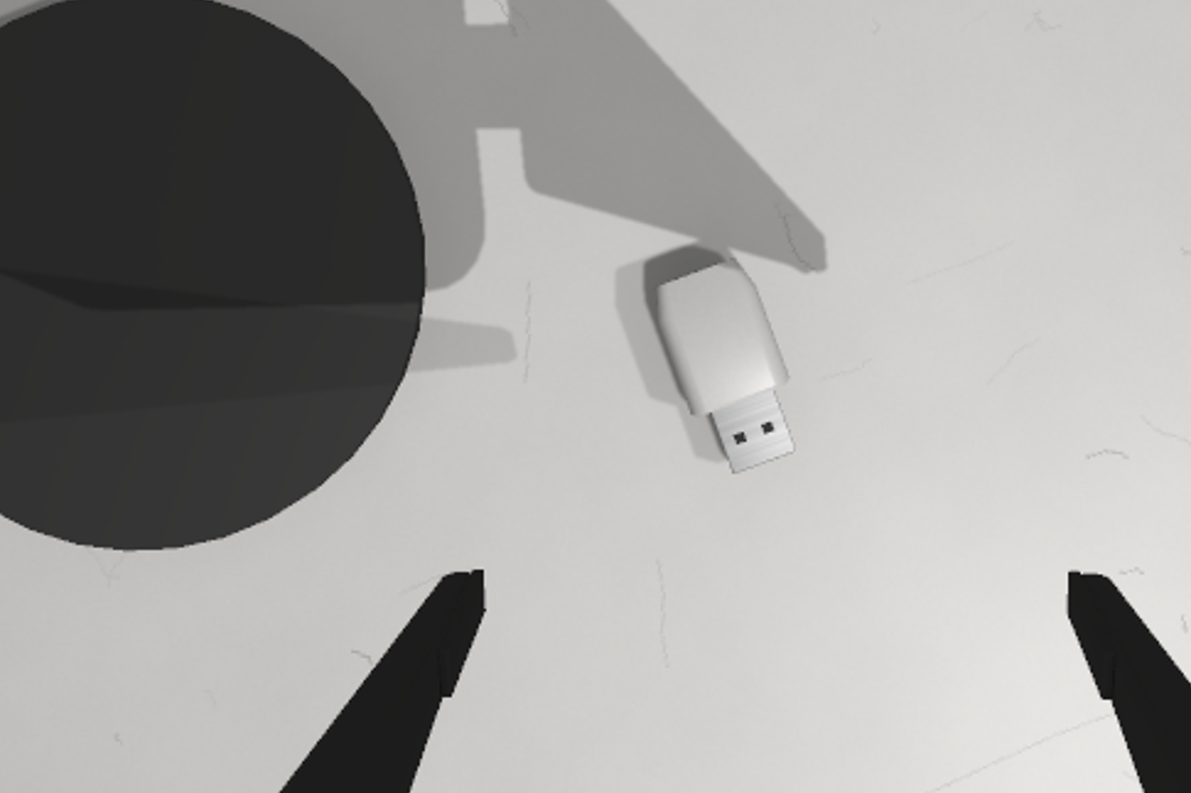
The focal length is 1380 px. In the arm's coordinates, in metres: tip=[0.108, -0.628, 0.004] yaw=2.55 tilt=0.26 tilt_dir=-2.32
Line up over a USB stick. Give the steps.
USB stick: at (728, 359)
Spot straight below the gripper: (755, 476)
Gap right in the picture ≈ -0.006 m
Gap up in the picture ≈ 0.023 m
Picture right, in the arm's axes = (cos(yaw), sin(yaw)) = (cos(2.55), sin(2.55)) = (-0.830, 0.558)
Picture up, in the arm's axes = (-sin(yaw), cos(yaw)) = (-0.558, -0.830)
Move = gap right * picture right + gap up * picture up = -0.006 * (-0.830, 0.558) + 0.023 * (-0.558, -0.830) = (-0.008, -0.022) m
Goal = tip + move = (0.108, -0.628) + (-0.008, -0.022) = (0.100, -0.650) m
Distance to move = sqrt((-0.008)^2 + (-0.022)^2) = 0.023 m
Lined up before the move (within 0.02 m)? 0.023 >= 0.02, so no
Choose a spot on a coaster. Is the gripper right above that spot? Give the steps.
Coaster: at (141, 271)
Spot straight below the gripper: (755, 476)
Gap right in the picture ≈ -0.110 m
Gap up in the picture ≈ 0.038 m
Picture right, in the arm's axes = (cos(yaw), sin(yaw)) = (cos(2.55), sin(2.55)) = (-0.830, 0.558)
Picture up, in the arm's axes = (-sin(yaw), cos(yaw)) = (-0.558, -0.830)
Move = gap right * picture right + gap up * picture up = -0.110 * (-0.830, 0.558) + 0.038 * (-0.558, -0.830) = (0.070, -0.093) m
Goal = tip + move = (0.108, -0.628) + (0.070, -0.093) = (0.178, -0.721) m
Distance to move = sqrt(0.070^2 + (-0.093)^2) = 0.116 m
Lined up (within 0.02 m)? 0.116 >= 0.02, so no
